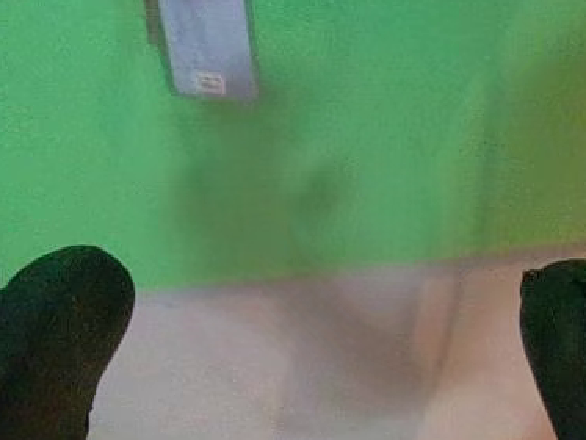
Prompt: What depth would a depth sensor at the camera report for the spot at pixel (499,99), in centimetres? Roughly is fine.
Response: 37 cm.

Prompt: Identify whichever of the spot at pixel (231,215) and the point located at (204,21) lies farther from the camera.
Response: The spot at pixel (231,215).

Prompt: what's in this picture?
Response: a blurry view of a bright green area beside a pale one, with a greyish flat object at the top and two dark gripper fingers at the lower corners.

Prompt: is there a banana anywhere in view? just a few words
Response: no, no banana here

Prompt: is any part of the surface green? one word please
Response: yes

